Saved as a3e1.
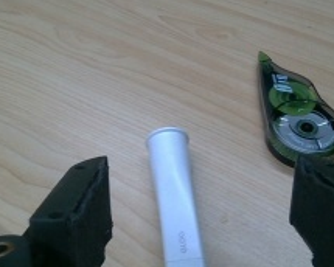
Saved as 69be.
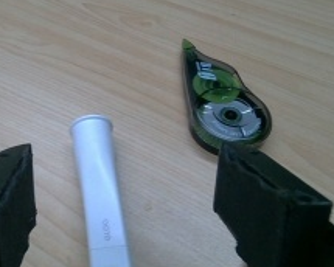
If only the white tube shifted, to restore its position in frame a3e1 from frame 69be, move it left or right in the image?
right
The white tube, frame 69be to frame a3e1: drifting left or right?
right
